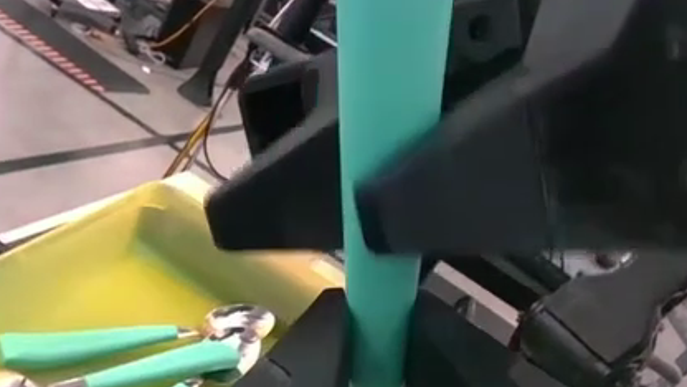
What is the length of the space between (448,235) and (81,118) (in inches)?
110.38

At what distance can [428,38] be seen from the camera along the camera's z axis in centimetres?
7.5

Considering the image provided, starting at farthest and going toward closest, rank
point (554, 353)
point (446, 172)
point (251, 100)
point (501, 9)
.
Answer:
point (554, 353) > point (251, 100) > point (501, 9) > point (446, 172)

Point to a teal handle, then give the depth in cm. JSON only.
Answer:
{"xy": [390, 98], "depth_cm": 7.8}

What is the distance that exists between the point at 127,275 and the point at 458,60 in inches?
12.80

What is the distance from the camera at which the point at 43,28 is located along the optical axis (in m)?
3.269

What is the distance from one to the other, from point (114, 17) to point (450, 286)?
3.740 metres

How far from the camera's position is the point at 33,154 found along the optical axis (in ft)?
6.803

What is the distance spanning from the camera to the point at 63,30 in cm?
341.0

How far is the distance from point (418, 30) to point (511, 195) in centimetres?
3.3

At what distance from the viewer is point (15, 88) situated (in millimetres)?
2466

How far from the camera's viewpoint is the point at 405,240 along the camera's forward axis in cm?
8.0

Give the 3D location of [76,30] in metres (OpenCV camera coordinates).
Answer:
(-1.777, -1.081, 3.540)

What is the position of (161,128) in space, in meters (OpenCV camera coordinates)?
(-1.004, -0.356, 2.927)

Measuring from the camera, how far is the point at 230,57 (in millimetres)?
3912

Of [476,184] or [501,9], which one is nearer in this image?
[476,184]

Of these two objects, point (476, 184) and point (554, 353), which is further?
point (554, 353)

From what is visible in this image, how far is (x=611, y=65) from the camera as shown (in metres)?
0.097
